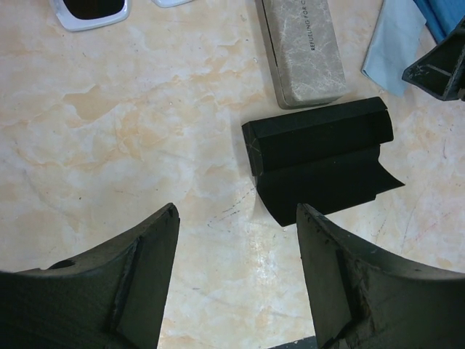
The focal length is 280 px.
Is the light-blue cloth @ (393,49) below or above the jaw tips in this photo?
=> In the photo, the light-blue cloth @ (393,49) is above the jaw tips.
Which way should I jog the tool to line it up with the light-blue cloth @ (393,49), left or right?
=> For the light-blue cloth @ (393,49), it's right.
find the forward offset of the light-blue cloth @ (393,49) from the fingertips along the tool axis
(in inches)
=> 10.7 in along the approach axis.
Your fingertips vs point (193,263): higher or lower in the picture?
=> The fingertips are higher in the picture.
